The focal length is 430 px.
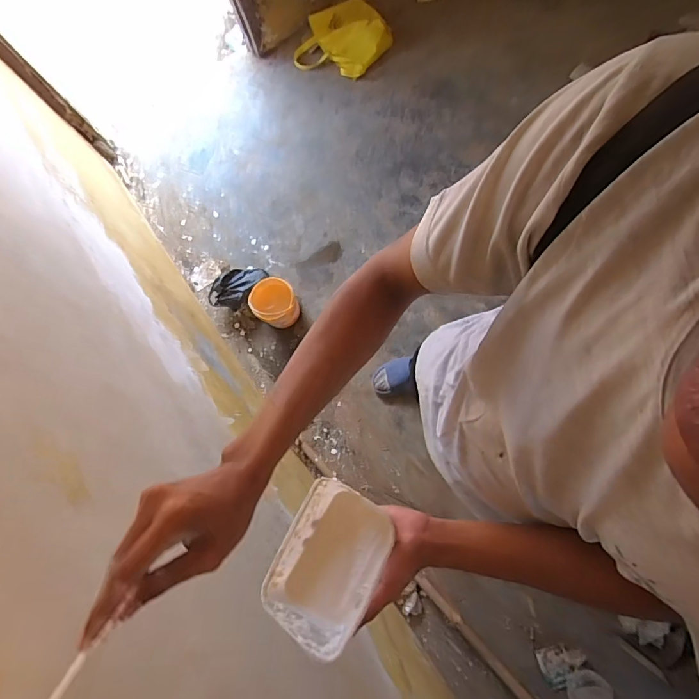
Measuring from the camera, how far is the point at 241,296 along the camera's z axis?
5.263ft

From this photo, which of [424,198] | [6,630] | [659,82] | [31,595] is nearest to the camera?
[659,82]

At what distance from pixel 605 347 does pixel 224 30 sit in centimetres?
230.8

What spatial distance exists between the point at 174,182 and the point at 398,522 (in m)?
1.764

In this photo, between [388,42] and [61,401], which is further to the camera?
[388,42]

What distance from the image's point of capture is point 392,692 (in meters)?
0.893

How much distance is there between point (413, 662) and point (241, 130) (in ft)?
6.760

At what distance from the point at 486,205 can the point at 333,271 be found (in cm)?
139.3

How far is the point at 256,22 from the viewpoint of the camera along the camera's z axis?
5.593 feet

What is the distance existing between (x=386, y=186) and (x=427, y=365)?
1.449 metres

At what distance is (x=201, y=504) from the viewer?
32.9 cm

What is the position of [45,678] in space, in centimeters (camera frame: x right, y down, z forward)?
(-24.0, 26.0, 34.2)

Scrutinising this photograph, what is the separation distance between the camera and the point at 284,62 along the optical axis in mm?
1956

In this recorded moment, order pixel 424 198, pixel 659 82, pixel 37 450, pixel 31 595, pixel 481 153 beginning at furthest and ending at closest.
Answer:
pixel 481 153 > pixel 424 198 > pixel 37 450 > pixel 31 595 > pixel 659 82

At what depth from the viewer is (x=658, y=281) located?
206mm

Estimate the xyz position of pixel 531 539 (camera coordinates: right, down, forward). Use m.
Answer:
(0.206, 0.215, 0.488)

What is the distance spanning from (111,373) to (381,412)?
3.295 feet

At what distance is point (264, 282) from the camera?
62.11 inches

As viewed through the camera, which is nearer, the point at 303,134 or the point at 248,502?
the point at 248,502

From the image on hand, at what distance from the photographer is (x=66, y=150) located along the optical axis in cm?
157.9

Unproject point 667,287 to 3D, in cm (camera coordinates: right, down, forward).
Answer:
(14.9, -2.9, 20.3)

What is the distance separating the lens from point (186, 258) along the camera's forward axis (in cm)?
176.7

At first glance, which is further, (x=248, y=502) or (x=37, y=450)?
(x=37, y=450)
